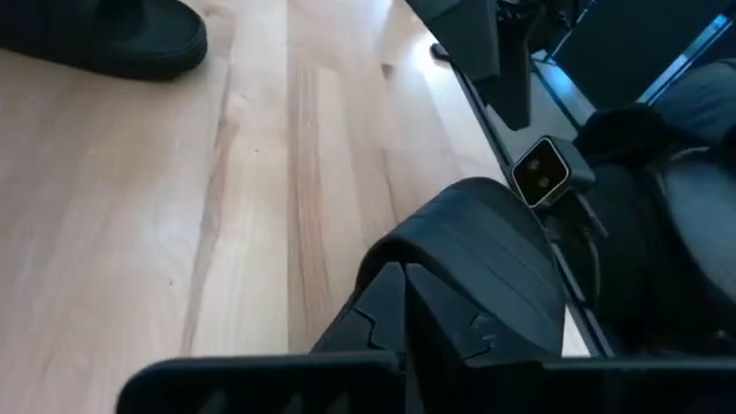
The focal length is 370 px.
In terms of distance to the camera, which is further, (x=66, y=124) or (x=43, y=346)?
(x=66, y=124)

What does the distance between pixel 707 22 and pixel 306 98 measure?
266.1 centimetres

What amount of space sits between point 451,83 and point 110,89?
0.308 meters

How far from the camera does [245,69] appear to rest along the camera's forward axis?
306mm

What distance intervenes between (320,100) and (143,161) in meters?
0.144

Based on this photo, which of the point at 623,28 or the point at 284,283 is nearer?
the point at 284,283

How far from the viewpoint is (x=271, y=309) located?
0.189 m

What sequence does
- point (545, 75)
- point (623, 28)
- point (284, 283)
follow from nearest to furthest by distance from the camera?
point (284, 283) < point (623, 28) < point (545, 75)

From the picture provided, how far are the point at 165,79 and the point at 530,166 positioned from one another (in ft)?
0.927

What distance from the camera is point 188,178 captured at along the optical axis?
0.731ft

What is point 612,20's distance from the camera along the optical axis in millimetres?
2450

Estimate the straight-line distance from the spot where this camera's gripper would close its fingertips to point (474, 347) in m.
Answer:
0.050

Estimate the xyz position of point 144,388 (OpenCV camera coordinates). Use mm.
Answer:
(-21, 16, 34)

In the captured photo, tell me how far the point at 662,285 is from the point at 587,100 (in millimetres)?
2449

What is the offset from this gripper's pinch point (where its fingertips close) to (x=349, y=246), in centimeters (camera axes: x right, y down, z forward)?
(-2.3, 0.2, 11.7)

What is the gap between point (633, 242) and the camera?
63.4 cm

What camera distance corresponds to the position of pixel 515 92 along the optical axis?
21.6 cm

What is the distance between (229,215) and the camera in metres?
0.215

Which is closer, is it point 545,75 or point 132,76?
point 132,76

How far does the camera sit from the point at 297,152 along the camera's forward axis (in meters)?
0.264

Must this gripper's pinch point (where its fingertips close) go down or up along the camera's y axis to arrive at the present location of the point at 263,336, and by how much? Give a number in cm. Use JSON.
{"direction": "down", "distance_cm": 4.1}

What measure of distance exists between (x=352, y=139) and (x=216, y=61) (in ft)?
0.426

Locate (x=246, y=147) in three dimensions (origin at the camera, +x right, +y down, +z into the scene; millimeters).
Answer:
(-84, -43, 252)

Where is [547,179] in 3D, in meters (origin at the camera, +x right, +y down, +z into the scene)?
(0.131, -0.023, 0.275)

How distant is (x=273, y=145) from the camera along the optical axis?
261mm

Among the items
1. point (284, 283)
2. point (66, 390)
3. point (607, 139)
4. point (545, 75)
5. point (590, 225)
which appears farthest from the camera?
point (545, 75)

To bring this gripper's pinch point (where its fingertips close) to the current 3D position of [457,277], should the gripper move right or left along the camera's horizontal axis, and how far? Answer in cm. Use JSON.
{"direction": "right", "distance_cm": 2.6}
